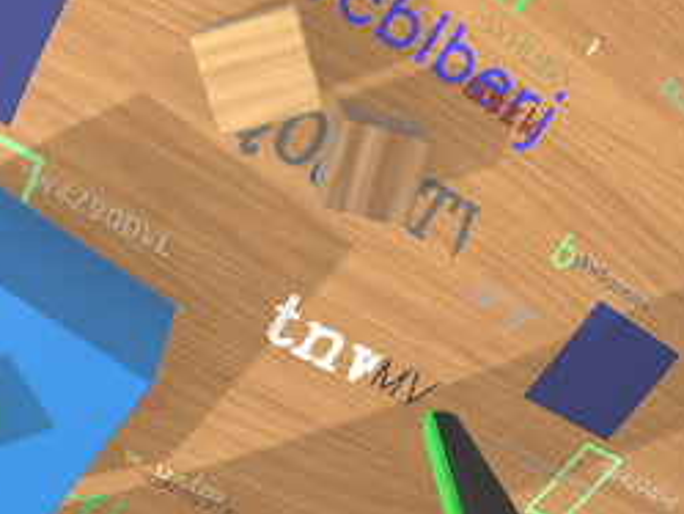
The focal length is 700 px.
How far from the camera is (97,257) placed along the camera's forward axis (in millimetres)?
282

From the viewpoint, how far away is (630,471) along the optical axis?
35.8 centimetres

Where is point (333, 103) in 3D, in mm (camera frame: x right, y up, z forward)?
(-3, 60, 268)

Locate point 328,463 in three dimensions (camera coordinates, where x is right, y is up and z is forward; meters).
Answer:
(-0.006, -0.102, 0.337)

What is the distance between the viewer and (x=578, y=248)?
301mm

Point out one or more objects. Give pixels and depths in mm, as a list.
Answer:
- box [15,347]: 230 mm
- block [256,70]: 225 mm

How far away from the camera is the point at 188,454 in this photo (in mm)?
330

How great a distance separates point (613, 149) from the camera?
0.283 metres

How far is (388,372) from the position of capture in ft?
1.045

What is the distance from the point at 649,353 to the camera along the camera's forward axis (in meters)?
0.326

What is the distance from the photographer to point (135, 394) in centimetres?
24.1
